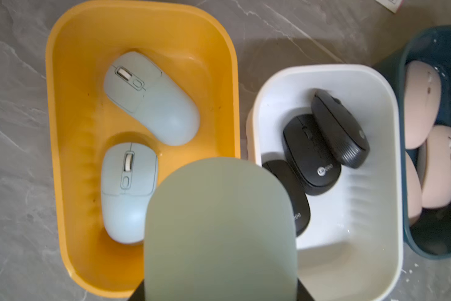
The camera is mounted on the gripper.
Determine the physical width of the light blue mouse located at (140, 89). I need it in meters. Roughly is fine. Best guess: 0.05 m.
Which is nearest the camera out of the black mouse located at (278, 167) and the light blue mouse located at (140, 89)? Pretty sure it's the light blue mouse.
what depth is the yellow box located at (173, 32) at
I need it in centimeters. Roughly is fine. Estimated at 21 cm.
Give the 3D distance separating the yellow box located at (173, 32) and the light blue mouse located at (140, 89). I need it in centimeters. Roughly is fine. The distance is about 6 cm.
